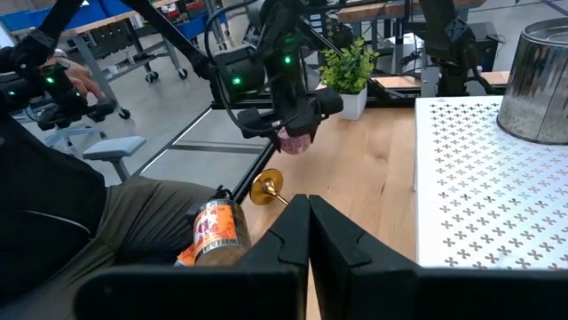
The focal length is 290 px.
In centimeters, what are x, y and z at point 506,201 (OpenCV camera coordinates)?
(16.7, 3.3, 21.3)

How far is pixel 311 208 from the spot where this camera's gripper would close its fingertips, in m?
0.019

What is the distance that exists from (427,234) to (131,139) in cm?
103.2

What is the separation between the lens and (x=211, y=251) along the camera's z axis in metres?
0.339

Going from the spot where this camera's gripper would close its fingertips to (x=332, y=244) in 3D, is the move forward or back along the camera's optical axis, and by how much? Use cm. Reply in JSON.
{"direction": "back", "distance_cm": 3.8}

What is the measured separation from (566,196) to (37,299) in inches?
36.29

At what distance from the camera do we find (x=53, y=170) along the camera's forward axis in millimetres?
680

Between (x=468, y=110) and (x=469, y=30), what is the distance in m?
0.307

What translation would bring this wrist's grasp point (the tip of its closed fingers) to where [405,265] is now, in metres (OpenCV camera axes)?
(0.014, 0.003, -0.051)

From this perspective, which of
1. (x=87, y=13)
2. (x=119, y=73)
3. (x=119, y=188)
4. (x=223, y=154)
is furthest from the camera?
(x=119, y=73)

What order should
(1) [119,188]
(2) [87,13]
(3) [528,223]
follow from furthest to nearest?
(2) [87,13]
(1) [119,188]
(3) [528,223]

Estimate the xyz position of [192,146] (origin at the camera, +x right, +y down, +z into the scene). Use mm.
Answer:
(-772, -99, 2448)

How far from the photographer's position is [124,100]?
3773mm

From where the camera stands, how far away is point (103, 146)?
39.79 inches

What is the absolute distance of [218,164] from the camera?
2.142 meters

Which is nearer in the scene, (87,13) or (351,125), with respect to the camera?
(351,125)

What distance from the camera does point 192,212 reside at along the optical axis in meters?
0.432

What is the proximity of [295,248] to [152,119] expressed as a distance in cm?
334.9

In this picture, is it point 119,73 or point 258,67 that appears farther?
point 119,73

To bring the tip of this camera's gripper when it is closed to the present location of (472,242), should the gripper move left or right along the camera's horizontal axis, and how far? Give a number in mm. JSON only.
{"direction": "right", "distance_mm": 117}

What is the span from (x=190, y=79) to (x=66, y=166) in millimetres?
3474

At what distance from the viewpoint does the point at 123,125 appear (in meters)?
3.088

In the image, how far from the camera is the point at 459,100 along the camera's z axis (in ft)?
1.139

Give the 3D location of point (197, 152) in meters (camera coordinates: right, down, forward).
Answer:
(-0.696, -0.044, 2.345)

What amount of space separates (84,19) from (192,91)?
1.246 m

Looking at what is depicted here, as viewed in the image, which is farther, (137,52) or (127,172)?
(137,52)

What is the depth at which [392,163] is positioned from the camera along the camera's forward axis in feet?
1.681
